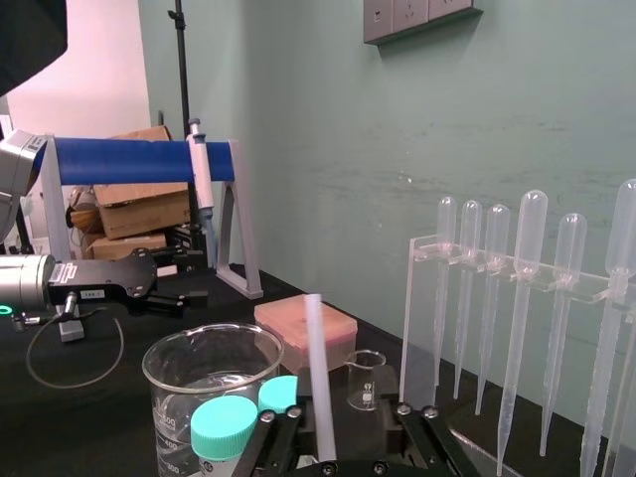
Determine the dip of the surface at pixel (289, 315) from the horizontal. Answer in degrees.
2 deg.
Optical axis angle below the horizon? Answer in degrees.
12 deg.
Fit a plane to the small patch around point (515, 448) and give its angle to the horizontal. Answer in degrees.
0 deg.
